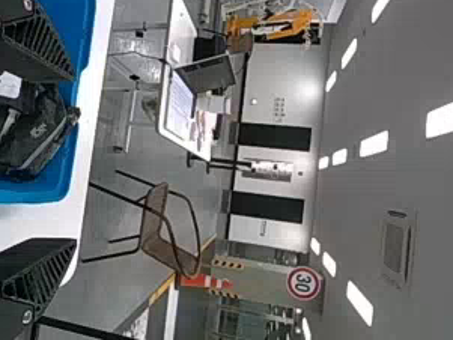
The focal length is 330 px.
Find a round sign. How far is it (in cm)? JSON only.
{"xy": [303, 282], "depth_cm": 453.9}
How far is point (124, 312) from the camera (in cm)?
294.3
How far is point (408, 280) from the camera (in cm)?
346.5
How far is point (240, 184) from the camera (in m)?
9.455
